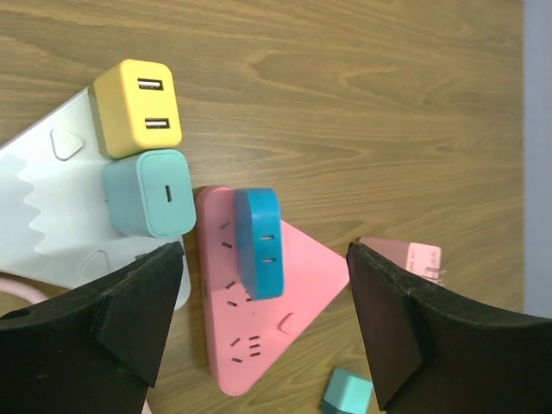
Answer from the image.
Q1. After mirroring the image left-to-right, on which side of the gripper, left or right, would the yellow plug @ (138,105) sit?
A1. right

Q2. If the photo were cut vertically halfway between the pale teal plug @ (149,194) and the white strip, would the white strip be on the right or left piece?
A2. left

